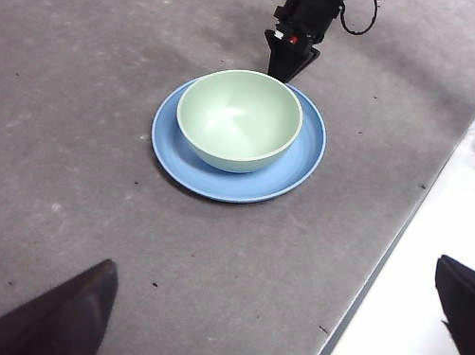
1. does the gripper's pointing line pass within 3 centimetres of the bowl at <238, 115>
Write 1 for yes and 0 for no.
0
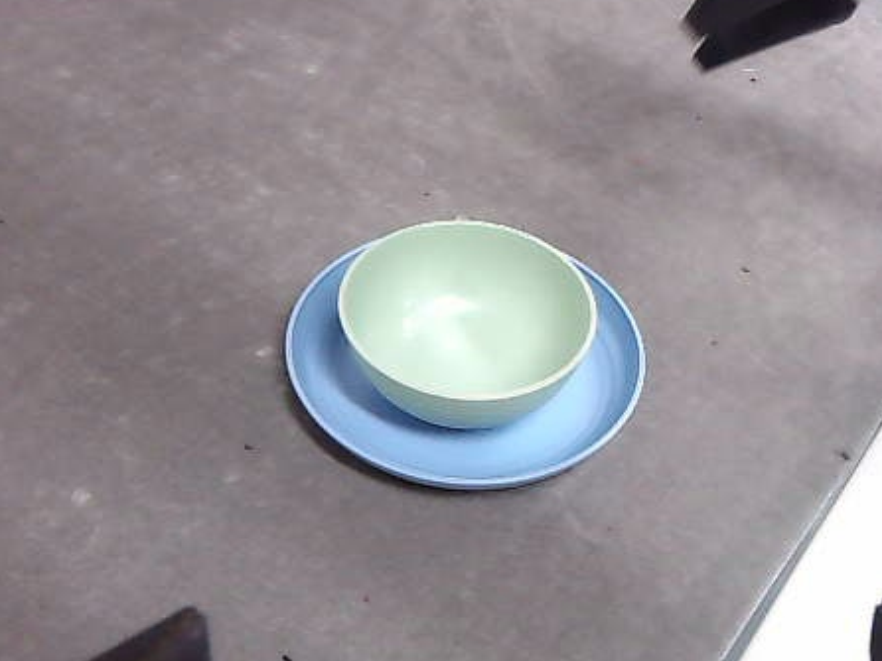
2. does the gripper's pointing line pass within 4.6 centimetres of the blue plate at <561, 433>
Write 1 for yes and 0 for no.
0
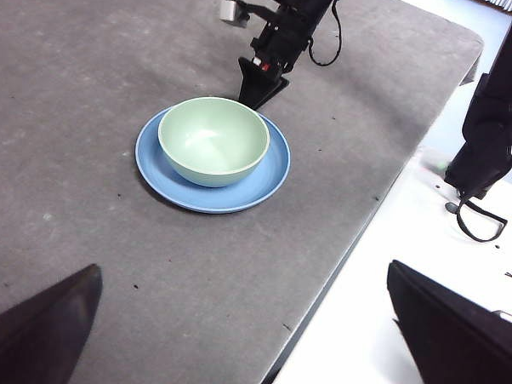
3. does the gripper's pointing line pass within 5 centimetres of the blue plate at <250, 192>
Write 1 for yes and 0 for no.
0
